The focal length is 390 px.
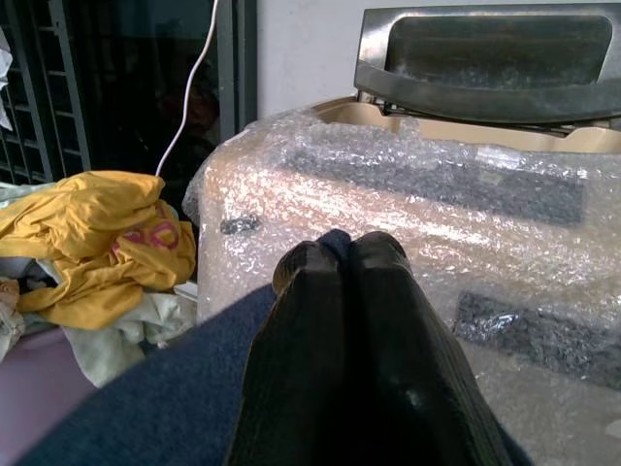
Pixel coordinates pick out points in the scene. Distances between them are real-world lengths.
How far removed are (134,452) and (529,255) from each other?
0.237 meters

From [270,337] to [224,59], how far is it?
0.909 m

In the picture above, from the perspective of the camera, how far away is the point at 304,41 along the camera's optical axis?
775 mm

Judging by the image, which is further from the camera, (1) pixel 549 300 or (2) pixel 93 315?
(2) pixel 93 315

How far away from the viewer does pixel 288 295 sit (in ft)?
0.236

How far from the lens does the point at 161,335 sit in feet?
1.778

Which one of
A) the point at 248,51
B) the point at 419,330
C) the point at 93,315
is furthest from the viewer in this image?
the point at 248,51

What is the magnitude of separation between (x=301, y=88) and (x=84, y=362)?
624 mm

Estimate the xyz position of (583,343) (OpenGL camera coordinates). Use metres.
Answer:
(0.159, -0.067, -0.230)

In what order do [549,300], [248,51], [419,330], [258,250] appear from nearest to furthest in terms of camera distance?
[419,330], [549,300], [258,250], [248,51]

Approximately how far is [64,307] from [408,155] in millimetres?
473

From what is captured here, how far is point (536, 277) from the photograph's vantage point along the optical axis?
23.7 centimetres

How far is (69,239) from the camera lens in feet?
1.696

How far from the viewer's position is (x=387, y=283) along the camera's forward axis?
0.071 m

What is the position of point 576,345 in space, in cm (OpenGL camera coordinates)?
(15.6, -6.9, -23.1)

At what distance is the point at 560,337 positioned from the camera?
23.4 cm

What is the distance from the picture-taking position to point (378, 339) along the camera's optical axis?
63mm

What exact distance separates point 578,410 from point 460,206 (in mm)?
141

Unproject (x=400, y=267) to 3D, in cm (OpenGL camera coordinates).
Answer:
(1.7, -0.8, -7.7)

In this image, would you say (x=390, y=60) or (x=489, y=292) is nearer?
(x=489, y=292)

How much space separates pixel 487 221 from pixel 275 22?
705 millimetres

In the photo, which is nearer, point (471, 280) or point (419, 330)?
point (419, 330)

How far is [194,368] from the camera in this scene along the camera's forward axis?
0.287 feet
